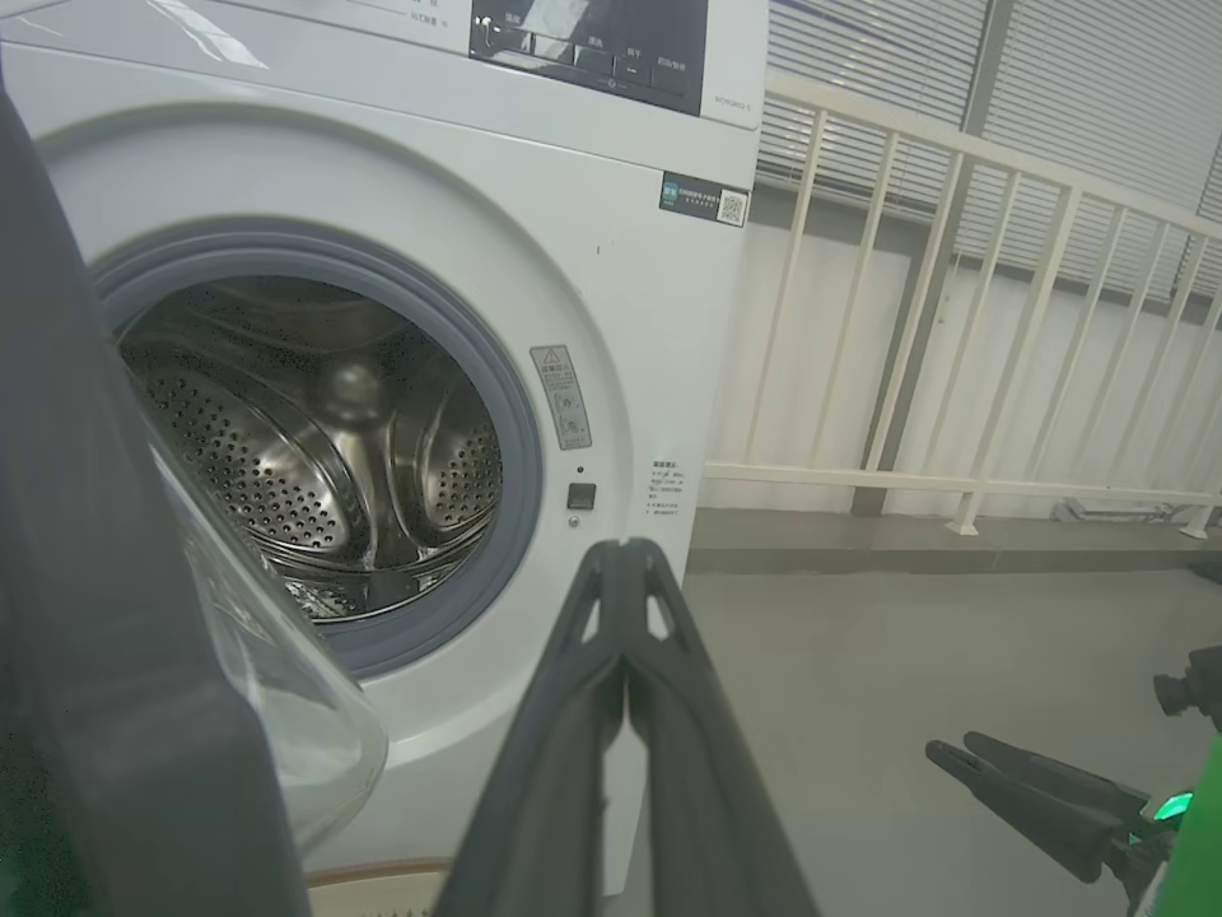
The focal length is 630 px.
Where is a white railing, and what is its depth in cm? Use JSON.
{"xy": [1170, 462], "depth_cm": 168.6}
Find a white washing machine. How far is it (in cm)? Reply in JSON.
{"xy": [406, 192], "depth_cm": 37.5}
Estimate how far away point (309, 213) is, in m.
0.36
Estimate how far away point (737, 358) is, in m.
1.37
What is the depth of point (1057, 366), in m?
1.49
